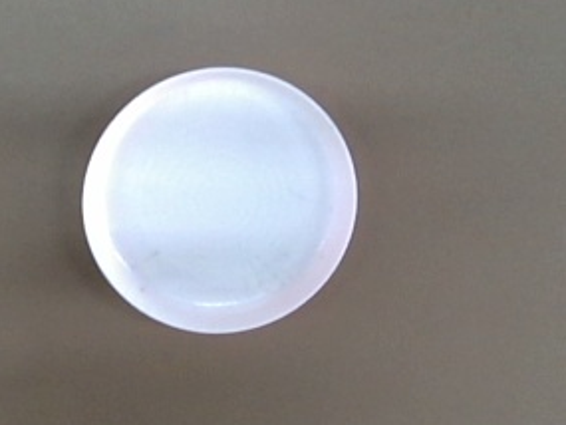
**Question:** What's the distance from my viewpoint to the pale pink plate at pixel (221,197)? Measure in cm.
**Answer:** 53.6 centimetres, roughly.

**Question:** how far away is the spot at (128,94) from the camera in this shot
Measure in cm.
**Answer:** 50.7 centimetres from the camera.

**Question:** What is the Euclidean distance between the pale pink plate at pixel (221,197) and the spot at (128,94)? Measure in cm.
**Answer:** I get 9.6 centimetres.

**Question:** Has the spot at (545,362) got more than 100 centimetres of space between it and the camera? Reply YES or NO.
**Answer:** NO.

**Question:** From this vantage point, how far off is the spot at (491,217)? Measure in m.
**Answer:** 0.576 metres, roughly.

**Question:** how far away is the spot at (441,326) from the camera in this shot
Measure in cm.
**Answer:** Depth: 59.2 centimetres.

